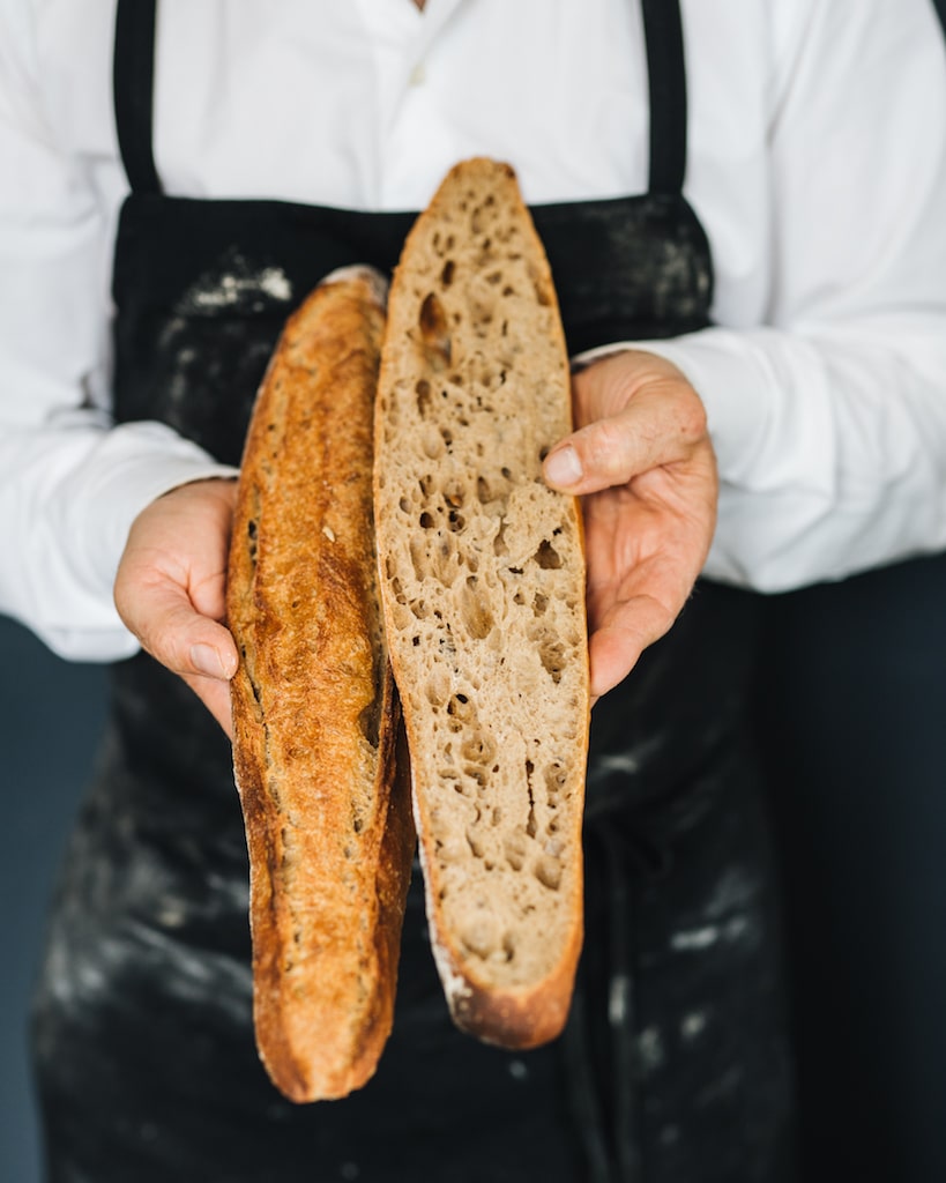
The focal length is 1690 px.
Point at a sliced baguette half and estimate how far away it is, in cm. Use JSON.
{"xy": [489, 605], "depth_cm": 67.8}
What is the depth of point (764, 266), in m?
0.805
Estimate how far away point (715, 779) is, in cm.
91.2
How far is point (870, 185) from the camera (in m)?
0.776
